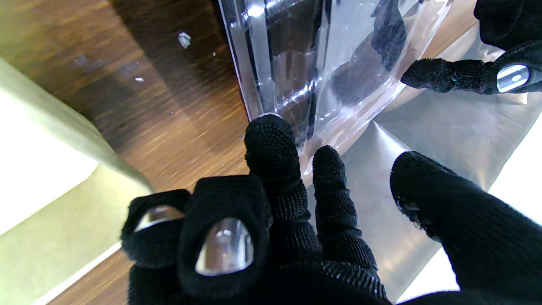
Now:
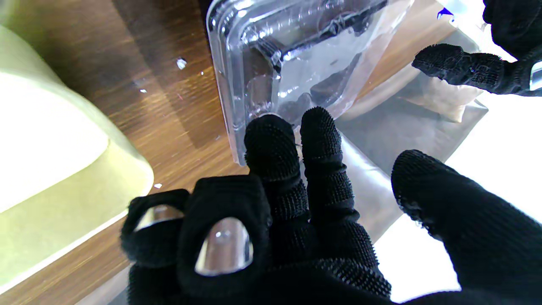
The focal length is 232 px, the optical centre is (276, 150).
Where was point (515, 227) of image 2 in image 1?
on the gripper
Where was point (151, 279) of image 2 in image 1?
on the gripper
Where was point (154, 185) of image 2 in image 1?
hidden
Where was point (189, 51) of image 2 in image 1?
[192, 22]
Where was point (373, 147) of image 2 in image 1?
[421, 140]
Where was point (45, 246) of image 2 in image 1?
[36, 282]
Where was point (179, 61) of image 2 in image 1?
[181, 35]
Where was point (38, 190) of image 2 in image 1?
[29, 212]
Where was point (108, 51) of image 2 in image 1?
[80, 21]
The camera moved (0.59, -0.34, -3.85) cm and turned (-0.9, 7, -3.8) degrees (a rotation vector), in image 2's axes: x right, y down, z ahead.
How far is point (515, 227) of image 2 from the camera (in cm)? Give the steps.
Match in image 1: it moves with the camera, so can't triangulate
Depth ≈ 5.3 cm
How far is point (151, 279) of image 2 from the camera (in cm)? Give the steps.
Match in image 1: it moves with the camera, so can't triangulate
Depth ≈ 6.1 cm
